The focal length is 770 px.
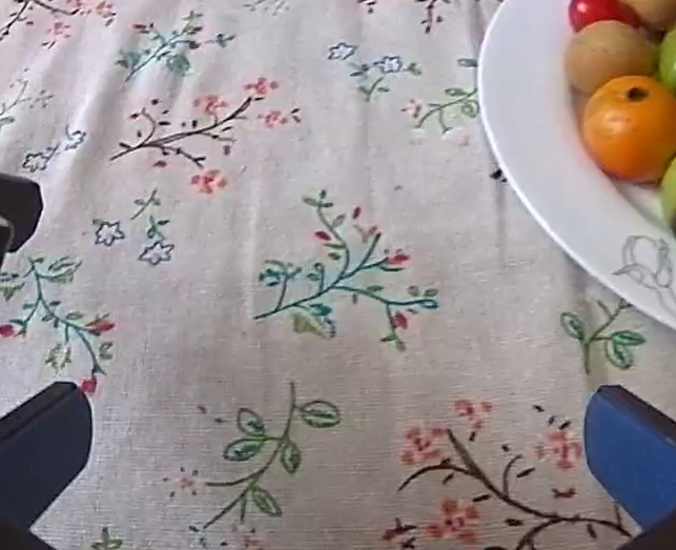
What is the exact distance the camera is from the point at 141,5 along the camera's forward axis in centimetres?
30.4

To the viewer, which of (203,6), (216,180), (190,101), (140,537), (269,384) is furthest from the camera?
(203,6)

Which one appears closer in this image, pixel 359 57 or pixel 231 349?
pixel 231 349

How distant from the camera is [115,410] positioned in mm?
197

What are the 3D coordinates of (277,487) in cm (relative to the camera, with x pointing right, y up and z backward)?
(-1.4, -5.1, -18.2)

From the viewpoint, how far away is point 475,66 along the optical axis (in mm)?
262

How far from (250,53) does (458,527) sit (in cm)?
18.6

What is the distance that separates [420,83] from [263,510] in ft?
0.502

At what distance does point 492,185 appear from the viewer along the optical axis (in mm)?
230

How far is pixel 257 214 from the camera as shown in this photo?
23.3cm

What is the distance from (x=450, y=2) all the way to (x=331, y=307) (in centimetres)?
14.2

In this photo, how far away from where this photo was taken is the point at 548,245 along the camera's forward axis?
0.213 m

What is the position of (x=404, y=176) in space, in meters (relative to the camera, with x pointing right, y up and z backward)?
(0.020, 0.030, -0.237)

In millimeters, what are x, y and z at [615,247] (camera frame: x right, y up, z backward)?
(74, 7, -201)

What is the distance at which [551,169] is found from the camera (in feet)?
0.720

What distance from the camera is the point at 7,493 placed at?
0.097 meters

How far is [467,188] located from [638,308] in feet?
0.217

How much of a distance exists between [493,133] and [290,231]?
0.219 feet

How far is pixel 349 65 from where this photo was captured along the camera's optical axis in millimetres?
270

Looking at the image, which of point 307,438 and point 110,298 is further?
point 110,298

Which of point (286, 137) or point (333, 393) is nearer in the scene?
point (333, 393)

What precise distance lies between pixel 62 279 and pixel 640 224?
16.8 cm

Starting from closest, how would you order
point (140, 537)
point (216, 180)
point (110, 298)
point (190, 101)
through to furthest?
point (140, 537) → point (110, 298) → point (216, 180) → point (190, 101)
